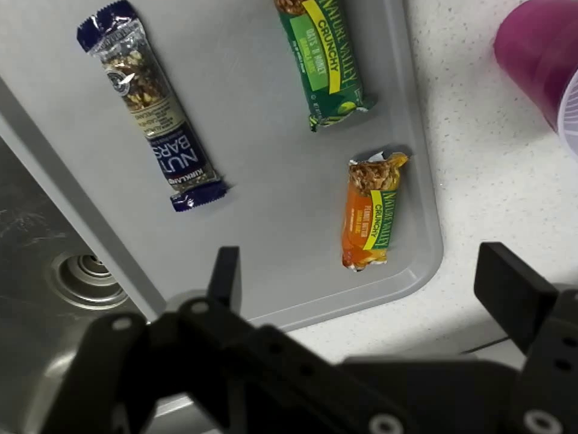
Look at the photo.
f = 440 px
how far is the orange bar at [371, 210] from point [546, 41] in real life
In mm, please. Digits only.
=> 174
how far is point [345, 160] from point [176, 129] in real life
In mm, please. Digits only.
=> 145
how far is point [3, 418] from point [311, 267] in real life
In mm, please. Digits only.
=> 507
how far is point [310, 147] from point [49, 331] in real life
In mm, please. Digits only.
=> 541
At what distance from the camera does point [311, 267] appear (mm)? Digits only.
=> 450
